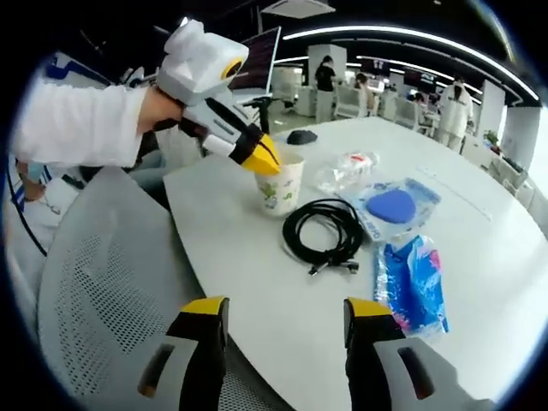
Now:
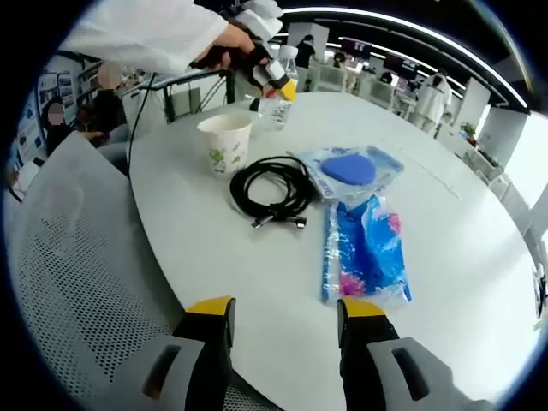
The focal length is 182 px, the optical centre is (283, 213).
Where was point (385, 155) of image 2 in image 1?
[423, 187]
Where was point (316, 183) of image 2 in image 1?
[365, 227]
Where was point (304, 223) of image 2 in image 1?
[357, 268]
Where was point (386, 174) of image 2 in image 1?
[425, 208]
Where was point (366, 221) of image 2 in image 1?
[412, 261]
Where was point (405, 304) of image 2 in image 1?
[443, 336]
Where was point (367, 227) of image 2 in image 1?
[412, 267]
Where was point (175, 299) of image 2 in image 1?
[231, 341]
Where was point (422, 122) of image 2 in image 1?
[448, 139]
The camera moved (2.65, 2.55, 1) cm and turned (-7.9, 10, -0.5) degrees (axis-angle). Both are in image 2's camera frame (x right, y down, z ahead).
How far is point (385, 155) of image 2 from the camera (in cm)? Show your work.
In image 1: (423, 187)
Lens distortion: too large to triangulate
Estimated depth ≈ 31.3 cm
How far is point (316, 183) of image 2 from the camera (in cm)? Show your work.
In image 1: (365, 227)
Lens distortion: too large to triangulate
Estimated depth ≈ 23.4 cm
